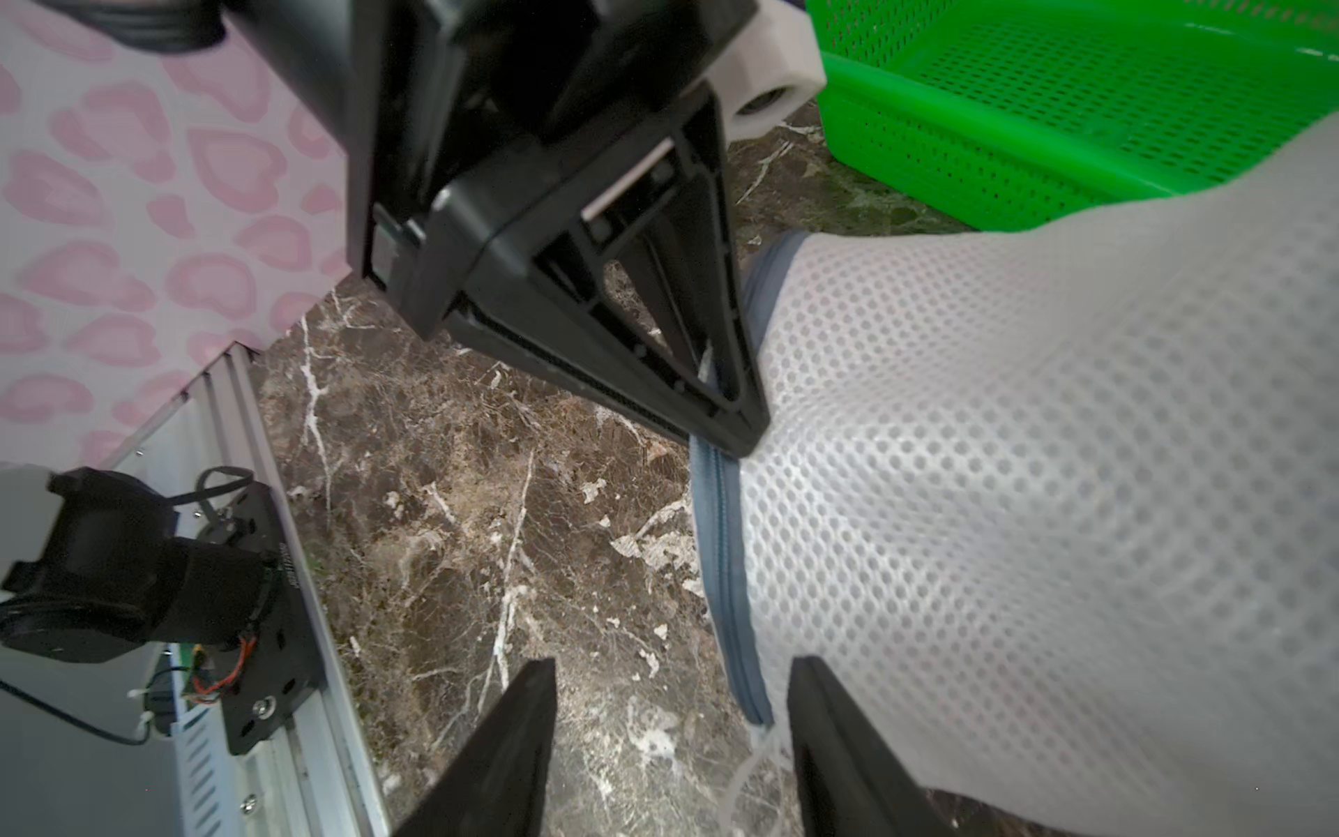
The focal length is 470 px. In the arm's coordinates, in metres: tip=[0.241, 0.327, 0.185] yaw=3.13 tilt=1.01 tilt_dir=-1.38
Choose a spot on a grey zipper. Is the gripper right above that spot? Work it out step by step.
Grey zipper: at (724, 581)
Going straight down, the gripper lands at: (769, 701)
Gap right in the image ≈ 0.008 m (as if seen from straight overhead; perspective puts the point's pixel left of the landing spot)
Gap up in the image ≈ 0.025 m
Image right, in the arm's axes = (cos(yaw), sin(yaw)) = (cos(3.13), sin(3.13)) = (-1.000, 0.012)
Image up, in the arm's axes = (-sin(yaw), cos(yaw)) = (-0.012, -1.000)
Move = gap right · image right + gap up · image up = 0.008 · (-1.000, 0.012) + 0.025 · (-0.012, -1.000) = (-0.008, -0.025) m
Target = tip + move = (0.241, 0.327) + (-0.008, -0.025) = (0.233, 0.302) m
Distance to move = √((-0.008)² + (-0.025)²) = 0.026 m
Lined up (within 0.02 m)? 0.026 ≥ 0.02, so no
